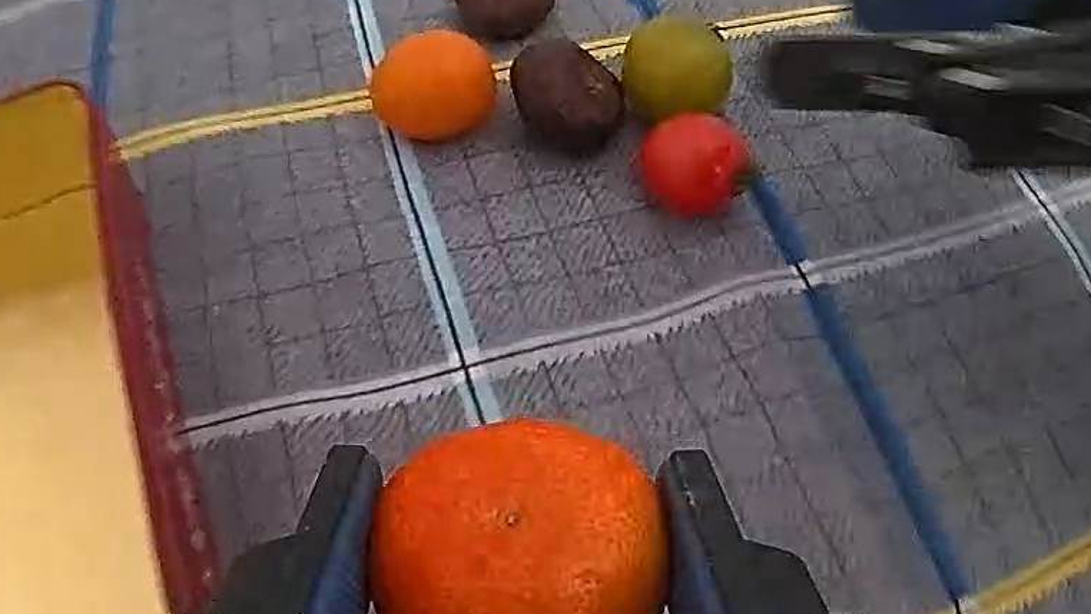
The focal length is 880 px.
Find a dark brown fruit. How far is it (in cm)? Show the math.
Position in the image: (569, 96)
Edges: (515, 57), (612, 135)
Size in pixels = sqrt((612 - 515)^2 + (135 - 57)^2) = 124 px
Actual size ≈ 3.9 cm
Depth = focal length * actual size / size in pixels = 880 * 3.9 / 124 = 27.7 cm
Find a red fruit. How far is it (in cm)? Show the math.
Position in the image: (696, 168)
Edges: (641, 178), (748, 151)
Size in pixels = sqrt((748 - 641)^2 + (178 - 151)^2) = 110 px
Actual size ≈ 3.3 cm
Depth = focal length * actual size / size in pixels = 880 * 3.3 / 110 = 26.4 cm
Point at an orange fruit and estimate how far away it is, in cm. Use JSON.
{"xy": [521, 541], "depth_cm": 9.8}
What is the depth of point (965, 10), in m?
0.24
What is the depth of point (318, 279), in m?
0.25
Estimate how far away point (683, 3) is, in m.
0.33
